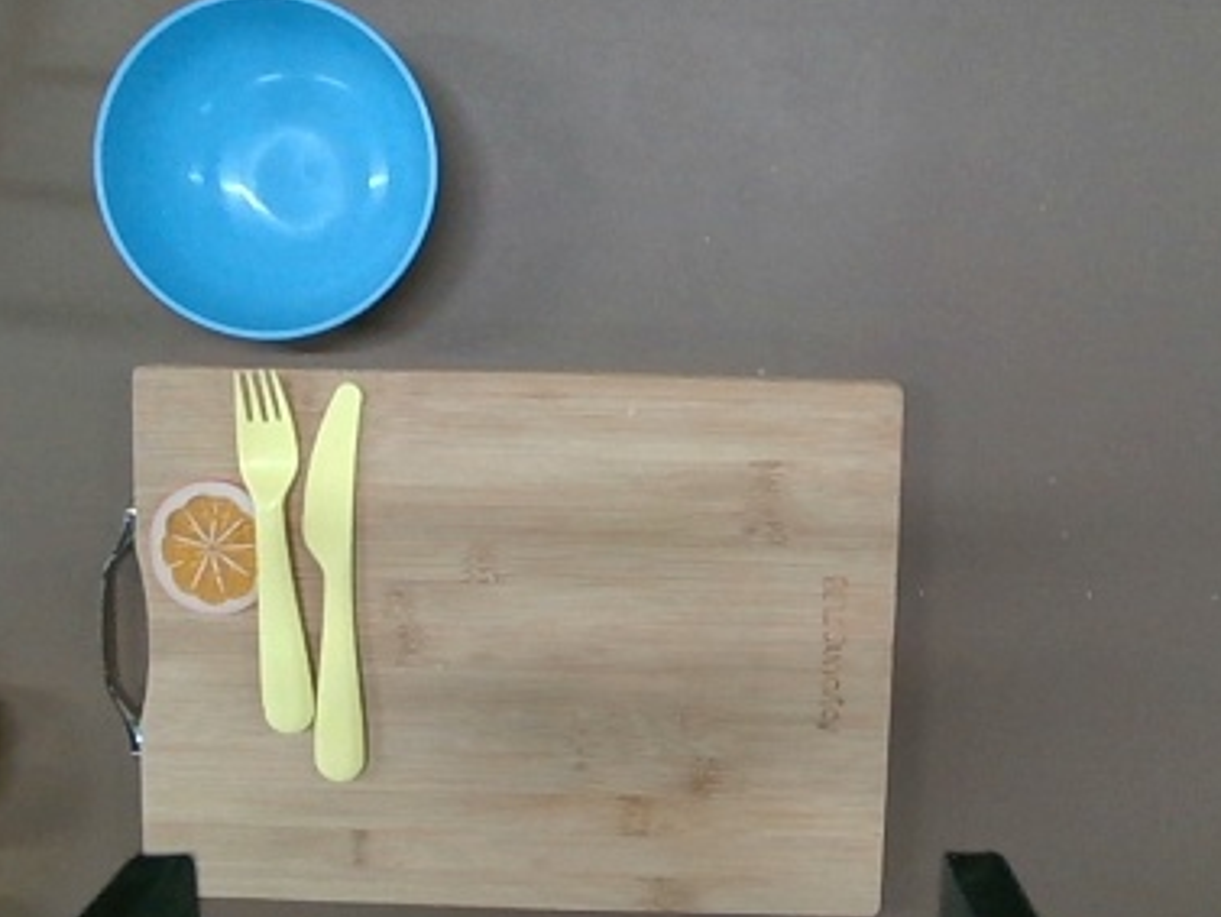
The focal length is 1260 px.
Which half of the frame is the worse place to drop a tool that must not touch the orange at (205, 568), left or right?
left
Looking at a transparency of this image from its reverse side, is the orange at (205, 568) to the left or right?
right
